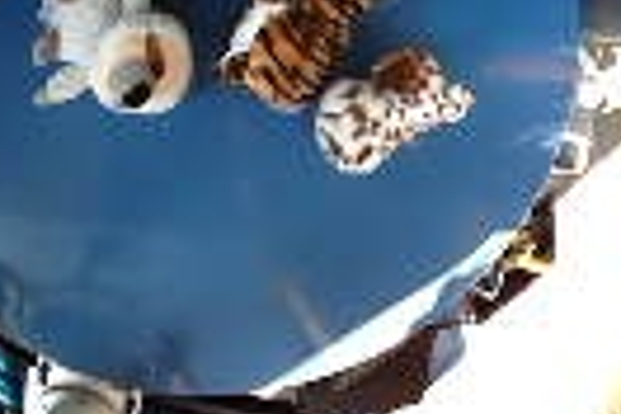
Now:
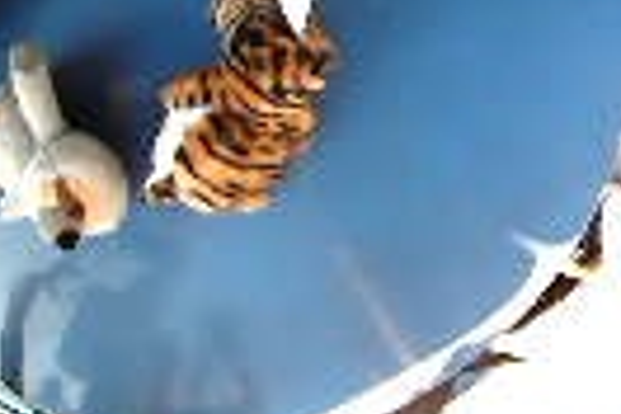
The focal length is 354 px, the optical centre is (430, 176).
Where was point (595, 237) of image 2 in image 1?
[546, 230]
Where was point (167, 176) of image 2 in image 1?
[246, 50]
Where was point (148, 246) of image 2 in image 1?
[199, 140]
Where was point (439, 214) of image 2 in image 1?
[435, 142]
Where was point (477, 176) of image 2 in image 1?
hidden
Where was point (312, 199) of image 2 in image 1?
hidden
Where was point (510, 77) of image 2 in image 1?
[484, 40]
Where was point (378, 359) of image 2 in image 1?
[384, 279]
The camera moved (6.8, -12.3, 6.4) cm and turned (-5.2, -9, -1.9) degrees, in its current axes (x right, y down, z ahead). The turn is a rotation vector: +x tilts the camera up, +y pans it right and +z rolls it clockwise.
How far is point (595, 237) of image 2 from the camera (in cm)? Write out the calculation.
Same point in image 1: (546, 230)
Lens distortion: too large to triangulate
Estimated depth ≈ 129.3 cm
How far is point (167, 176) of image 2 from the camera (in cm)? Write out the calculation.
Same point in image 1: (246, 50)
Lens distortion: too large to triangulate
Estimated depth ≈ 19.4 cm
